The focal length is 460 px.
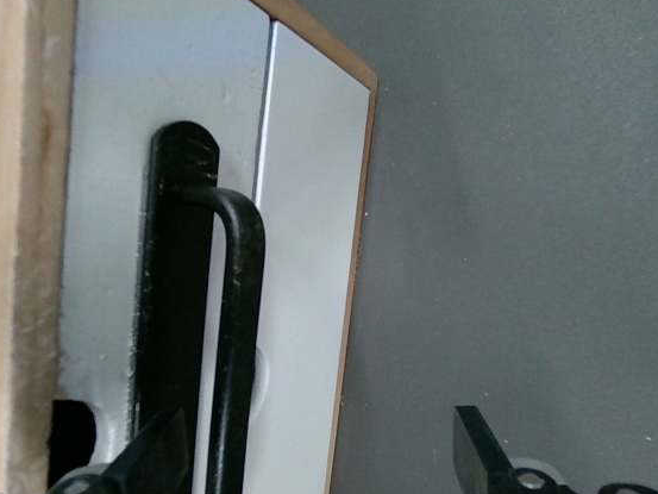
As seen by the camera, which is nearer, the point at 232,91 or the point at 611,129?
the point at 232,91

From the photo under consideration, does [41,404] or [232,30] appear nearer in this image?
[41,404]

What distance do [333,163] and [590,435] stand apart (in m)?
0.207

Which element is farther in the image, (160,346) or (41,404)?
(160,346)

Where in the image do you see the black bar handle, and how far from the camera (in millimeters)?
(237, 366), 149 millimeters

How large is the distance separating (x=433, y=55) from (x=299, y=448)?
0.251 m

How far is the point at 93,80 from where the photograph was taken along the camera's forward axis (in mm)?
129

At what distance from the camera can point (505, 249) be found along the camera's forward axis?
0.263 meters

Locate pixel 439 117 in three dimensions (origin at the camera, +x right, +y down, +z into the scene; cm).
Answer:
(6.8, -7.9, 28.0)

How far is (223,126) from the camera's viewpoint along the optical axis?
0.581 feet

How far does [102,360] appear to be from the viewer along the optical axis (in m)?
0.143

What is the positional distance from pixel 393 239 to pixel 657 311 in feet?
0.492

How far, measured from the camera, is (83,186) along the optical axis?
13.1 cm

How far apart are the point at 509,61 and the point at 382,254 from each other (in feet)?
0.444

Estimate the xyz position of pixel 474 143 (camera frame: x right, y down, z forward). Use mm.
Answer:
(86, -61, 271)

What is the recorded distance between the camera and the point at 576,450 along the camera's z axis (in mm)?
246

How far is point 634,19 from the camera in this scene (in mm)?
233

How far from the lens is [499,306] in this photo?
26.5cm
